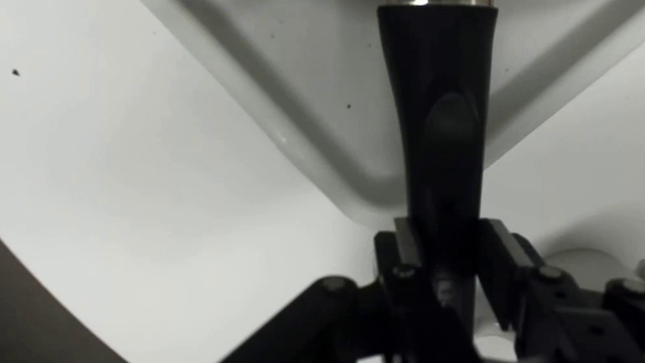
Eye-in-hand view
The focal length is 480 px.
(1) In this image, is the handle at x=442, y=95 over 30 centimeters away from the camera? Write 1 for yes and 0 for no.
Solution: 0
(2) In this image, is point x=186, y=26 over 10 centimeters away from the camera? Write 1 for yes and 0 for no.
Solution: 1
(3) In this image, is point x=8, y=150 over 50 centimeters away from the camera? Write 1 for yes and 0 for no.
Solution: 0
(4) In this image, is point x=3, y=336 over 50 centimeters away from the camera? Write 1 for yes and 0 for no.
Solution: 1
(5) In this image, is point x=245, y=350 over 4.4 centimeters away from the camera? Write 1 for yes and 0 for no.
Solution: 1
